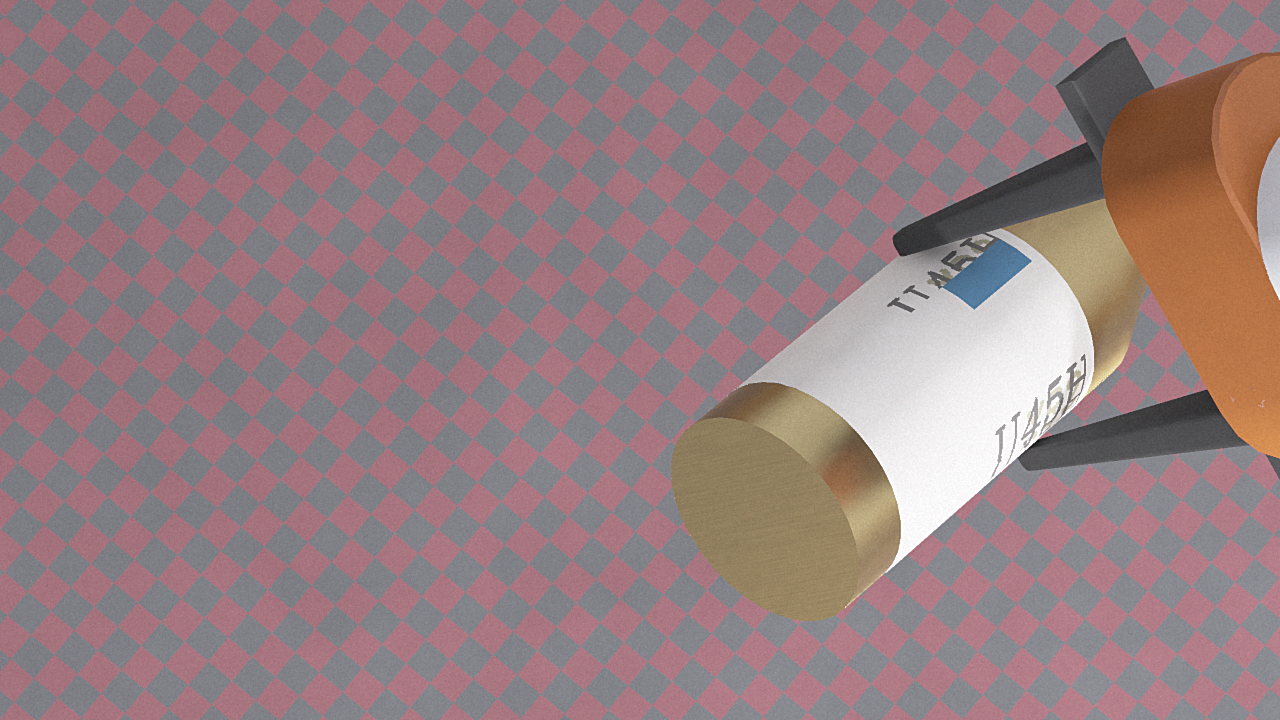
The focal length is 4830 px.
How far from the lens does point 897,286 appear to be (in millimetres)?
1061

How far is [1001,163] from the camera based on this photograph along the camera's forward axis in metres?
1.41

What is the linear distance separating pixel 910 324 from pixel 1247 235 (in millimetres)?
100

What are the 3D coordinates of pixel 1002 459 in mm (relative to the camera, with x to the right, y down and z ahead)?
(80, 22, 1062)

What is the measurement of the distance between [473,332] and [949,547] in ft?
0.50

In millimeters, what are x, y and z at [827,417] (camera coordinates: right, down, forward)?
(40, 12, 1028)

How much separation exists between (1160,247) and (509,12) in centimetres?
46.0

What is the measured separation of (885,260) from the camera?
1409 millimetres

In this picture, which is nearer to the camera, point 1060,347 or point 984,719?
point 1060,347

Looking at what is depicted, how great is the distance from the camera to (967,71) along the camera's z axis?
1417mm

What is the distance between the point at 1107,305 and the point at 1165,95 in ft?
0.30

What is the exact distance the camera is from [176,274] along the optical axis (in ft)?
4.64

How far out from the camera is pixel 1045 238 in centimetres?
107.4

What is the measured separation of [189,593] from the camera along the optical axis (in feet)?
4.59

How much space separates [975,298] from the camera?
3.472ft

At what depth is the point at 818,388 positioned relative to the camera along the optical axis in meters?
1.03

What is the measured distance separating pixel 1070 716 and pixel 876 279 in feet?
1.14

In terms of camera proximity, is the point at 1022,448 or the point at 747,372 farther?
the point at 747,372

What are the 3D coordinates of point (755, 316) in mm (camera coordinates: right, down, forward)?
(34, -13, 1407)

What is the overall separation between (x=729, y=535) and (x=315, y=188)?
39.4cm
